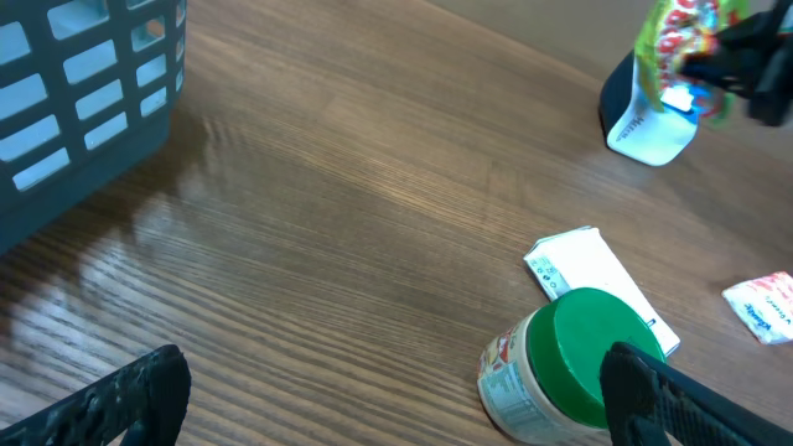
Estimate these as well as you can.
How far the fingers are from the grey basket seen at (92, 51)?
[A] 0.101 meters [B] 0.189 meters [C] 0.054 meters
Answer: [B] 0.189 meters
